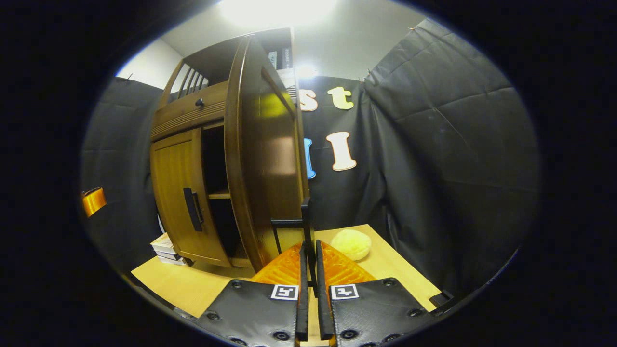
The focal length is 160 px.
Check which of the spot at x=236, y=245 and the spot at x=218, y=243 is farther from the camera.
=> the spot at x=236, y=245
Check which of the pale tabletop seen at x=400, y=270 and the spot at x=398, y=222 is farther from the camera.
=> the spot at x=398, y=222
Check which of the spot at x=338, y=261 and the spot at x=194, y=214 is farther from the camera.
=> the spot at x=194, y=214
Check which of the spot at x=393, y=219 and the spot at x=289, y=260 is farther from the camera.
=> the spot at x=393, y=219
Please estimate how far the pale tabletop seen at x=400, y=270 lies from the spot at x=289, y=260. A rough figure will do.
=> Estimated: 22 inches.
